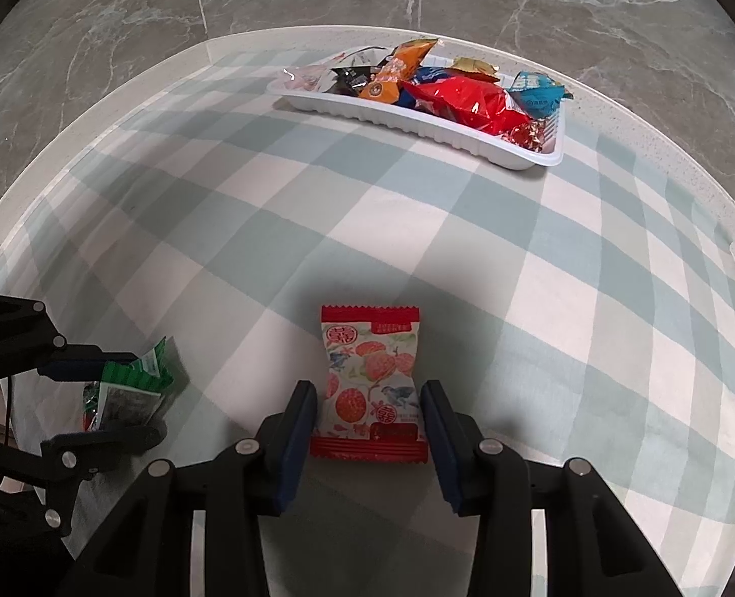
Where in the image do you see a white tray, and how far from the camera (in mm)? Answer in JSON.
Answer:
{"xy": [468, 135], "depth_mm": 187}

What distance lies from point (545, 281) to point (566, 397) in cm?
6.7

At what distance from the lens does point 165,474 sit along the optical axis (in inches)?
2.36

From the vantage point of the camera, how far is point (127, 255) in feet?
0.571

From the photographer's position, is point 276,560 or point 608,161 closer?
point 276,560

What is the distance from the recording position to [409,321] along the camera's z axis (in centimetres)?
13.5

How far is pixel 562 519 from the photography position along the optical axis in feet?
0.166

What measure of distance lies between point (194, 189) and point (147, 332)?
0.121 m

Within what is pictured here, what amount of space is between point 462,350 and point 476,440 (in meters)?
0.059

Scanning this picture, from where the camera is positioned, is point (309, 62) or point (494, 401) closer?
point (494, 401)

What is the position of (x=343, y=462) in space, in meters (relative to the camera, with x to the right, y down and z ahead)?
(-0.010, 0.067, 0.113)

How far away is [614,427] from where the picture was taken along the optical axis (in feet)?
0.365

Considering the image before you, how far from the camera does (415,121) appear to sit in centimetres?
20.9

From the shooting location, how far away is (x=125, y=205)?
8.03 inches

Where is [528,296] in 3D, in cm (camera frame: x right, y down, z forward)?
(8.7, -0.1, 15.1)

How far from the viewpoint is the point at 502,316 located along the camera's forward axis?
0.146 meters

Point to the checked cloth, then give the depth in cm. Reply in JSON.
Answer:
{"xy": [543, 314], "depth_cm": 14.6}

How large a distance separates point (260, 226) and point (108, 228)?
0.518 ft

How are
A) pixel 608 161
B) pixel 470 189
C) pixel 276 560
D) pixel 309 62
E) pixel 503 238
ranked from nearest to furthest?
1. pixel 276 560
2. pixel 503 238
3. pixel 470 189
4. pixel 608 161
5. pixel 309 62
